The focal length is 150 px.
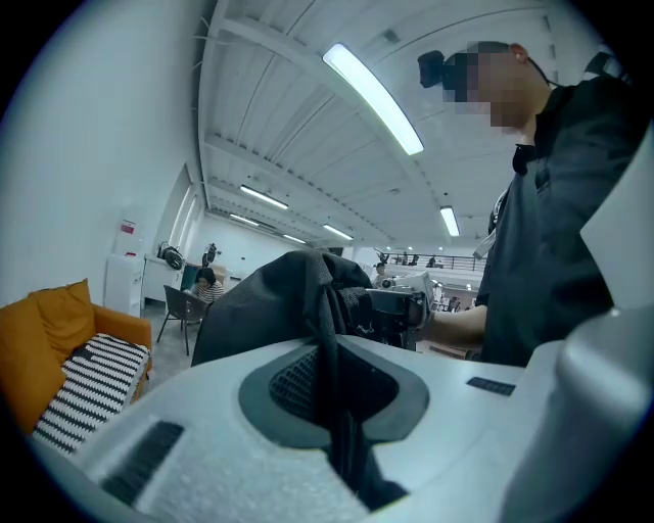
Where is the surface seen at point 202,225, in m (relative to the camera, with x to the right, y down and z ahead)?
(-4.012, -1.194, 4.154)

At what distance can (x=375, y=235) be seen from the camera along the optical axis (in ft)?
14.528

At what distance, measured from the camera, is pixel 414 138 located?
104.3cm

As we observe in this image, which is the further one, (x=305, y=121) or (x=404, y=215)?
(x=404, y=215)

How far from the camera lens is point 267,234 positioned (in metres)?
5.088

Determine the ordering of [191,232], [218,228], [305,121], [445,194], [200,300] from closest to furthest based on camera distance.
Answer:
[200,300]
[305,121]
[445,194]
[191,232]
[218,228]

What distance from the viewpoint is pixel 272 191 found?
344.1cm

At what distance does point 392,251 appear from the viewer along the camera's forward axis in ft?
15.383

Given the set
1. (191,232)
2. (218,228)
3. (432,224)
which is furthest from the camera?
(218,228)

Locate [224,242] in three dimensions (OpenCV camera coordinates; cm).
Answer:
(-340.4, -64.7, 457.3)

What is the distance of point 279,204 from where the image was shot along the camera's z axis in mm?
3291

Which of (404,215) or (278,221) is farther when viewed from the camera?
(278,221)

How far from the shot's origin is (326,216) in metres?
4.266

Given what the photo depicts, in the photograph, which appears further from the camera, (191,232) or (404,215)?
(191,232)

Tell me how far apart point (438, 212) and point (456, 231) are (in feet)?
1.906

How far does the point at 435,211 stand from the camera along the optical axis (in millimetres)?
2330

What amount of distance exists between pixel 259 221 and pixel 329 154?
141.10 inches

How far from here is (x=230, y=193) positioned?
3.510 meters

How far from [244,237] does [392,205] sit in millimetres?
4563

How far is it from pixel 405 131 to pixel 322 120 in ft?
3.149

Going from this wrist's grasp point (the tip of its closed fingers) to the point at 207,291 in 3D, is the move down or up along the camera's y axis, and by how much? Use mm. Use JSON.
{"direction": "down", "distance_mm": 315}

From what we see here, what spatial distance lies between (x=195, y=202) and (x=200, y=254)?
5.689 feet

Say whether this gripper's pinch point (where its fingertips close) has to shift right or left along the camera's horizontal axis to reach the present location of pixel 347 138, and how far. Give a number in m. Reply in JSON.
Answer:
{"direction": "right", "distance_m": 0.252}

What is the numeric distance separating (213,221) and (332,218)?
3.863 meters

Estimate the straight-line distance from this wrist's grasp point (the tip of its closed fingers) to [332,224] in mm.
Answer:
4609

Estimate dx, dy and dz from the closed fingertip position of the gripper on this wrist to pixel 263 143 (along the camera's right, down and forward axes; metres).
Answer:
(-0.968, -1.845, 1.789)

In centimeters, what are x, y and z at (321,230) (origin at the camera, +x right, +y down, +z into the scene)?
(-18.1, -103.9, 498.6)
